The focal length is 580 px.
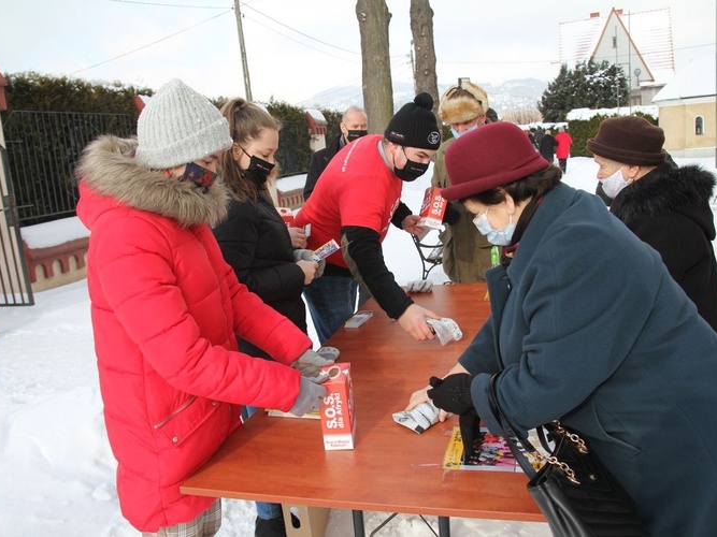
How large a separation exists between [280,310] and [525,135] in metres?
1.35

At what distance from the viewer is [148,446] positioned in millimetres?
1497

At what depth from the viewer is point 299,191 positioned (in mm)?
13488

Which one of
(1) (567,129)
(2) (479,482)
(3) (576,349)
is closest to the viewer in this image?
(3) (576,349)

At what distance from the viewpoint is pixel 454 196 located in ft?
4.61

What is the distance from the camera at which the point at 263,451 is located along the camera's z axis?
1639mm

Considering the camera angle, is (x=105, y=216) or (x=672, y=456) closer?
(x=672, y=456)

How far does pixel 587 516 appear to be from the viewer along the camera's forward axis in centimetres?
116

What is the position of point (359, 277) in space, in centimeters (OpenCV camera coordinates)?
(0, 4, 247)

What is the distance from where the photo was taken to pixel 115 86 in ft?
28.9

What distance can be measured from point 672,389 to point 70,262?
7.58m

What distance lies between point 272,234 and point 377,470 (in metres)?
1.10

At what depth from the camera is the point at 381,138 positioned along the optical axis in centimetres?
276

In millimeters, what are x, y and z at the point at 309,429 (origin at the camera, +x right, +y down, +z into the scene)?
(-150, 488, 1749)

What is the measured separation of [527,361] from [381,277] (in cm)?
112

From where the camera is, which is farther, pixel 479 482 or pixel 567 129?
pixel 567 129

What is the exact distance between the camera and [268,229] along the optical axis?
2.26 metres

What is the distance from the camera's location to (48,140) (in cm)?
773

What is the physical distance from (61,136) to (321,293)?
252 inches

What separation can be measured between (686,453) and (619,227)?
0.50m

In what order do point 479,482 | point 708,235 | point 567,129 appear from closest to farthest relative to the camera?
1. point 479,482
2. point 708,235
3. point 567,129

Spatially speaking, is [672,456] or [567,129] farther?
[567,129]

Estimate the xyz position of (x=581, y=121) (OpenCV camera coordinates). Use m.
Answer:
(10.24, -6.76, 26.56)
